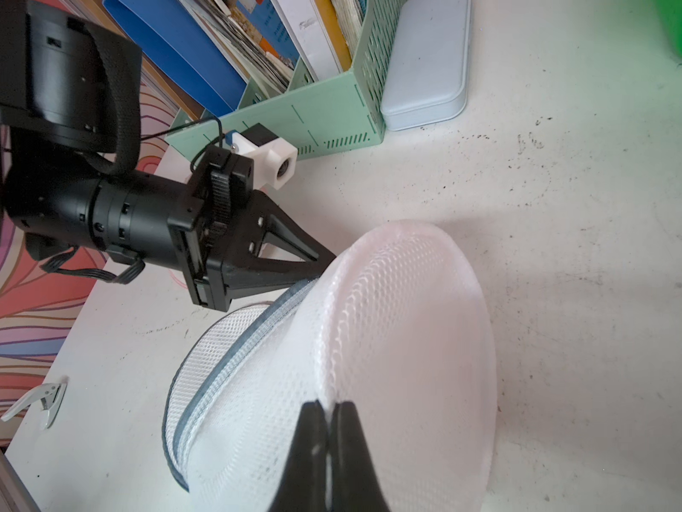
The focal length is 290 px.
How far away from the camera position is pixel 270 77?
34.8cm

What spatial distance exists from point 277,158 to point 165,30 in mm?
214

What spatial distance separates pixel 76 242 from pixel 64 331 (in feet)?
1.705

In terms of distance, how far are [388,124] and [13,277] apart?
2.177 ft

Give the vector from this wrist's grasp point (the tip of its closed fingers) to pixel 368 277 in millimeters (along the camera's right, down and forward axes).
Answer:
(13, -42, 26)

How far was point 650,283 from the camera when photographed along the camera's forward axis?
189mm

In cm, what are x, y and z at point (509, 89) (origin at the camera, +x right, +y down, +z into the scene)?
(17.4, -16.0, 30.0)

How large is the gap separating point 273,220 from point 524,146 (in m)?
0.235

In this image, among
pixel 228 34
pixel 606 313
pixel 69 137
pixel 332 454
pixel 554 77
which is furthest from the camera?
pixel 228 34

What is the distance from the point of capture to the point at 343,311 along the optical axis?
0.358ft

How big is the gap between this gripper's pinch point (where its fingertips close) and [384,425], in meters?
0.035

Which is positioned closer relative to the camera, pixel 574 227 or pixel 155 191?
pixel 155 191

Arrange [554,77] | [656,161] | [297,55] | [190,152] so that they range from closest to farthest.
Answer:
[656,161] < [554,77] < [297,55] < [190,152]

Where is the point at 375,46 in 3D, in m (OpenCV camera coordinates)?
(0.039, -0.225, 0.331)

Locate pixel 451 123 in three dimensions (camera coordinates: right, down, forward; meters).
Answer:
(0.119, -0.135, 0.315)

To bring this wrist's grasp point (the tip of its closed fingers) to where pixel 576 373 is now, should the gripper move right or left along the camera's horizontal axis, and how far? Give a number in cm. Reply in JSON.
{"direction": "right", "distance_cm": 15.1}

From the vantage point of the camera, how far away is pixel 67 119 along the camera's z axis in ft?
0.509

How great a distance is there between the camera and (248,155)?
0.770ft

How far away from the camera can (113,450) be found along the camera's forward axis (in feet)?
1.110

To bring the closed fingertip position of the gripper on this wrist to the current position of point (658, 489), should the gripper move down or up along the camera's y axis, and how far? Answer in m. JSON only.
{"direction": "down", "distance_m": 0.062}

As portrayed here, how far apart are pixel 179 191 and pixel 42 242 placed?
0.309ft

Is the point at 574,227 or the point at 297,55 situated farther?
the point at 297,55

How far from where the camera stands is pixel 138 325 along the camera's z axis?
42.1 cm

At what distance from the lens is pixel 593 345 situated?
0.617 feet

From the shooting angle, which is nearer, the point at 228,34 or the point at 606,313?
the point at 606,313

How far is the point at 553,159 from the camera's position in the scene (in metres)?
0.249

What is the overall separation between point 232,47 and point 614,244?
0.400 m
